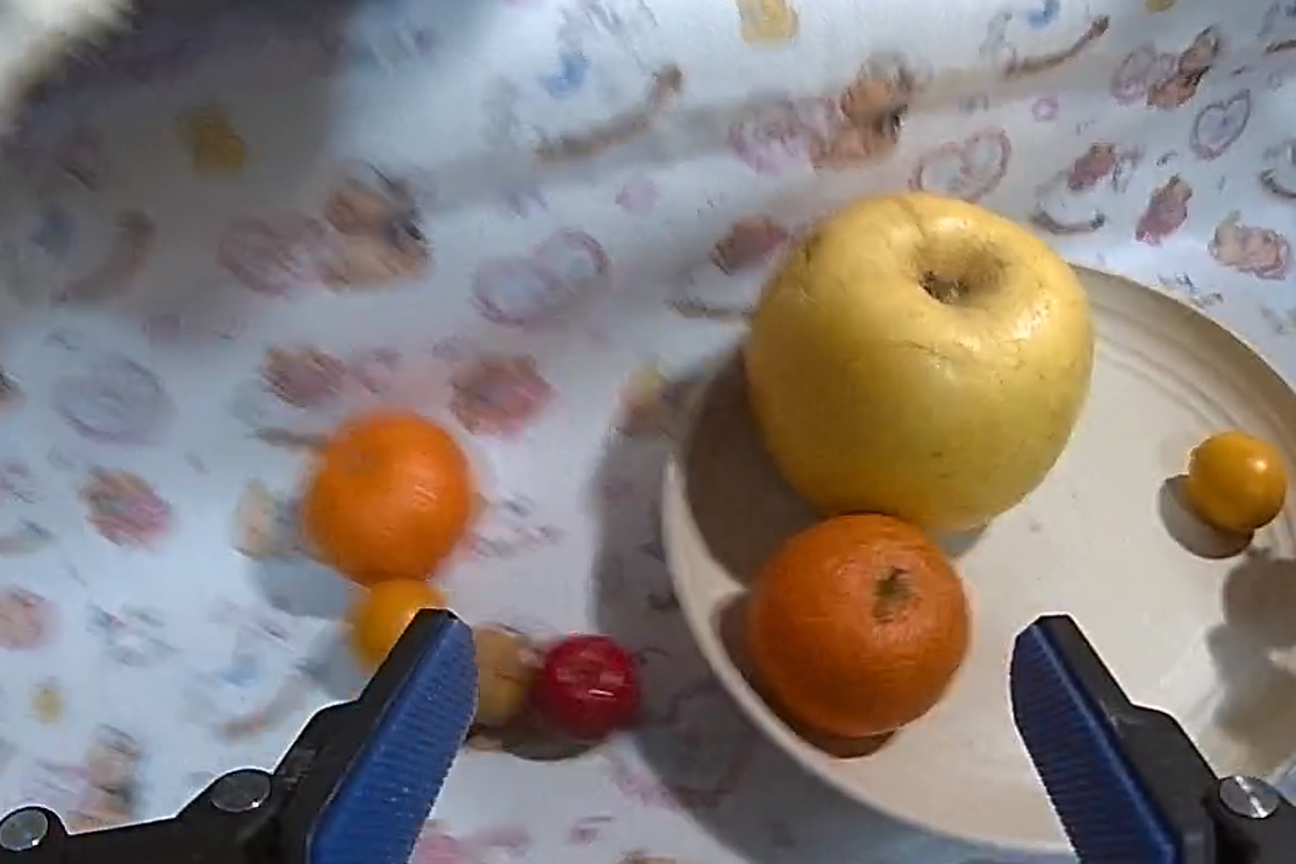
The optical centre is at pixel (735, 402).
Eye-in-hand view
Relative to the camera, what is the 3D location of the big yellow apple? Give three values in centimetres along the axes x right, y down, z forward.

(3.9, -0.9, 17.6)

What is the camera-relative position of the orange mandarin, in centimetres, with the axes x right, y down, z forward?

(2.5, 4.6, 16.5)

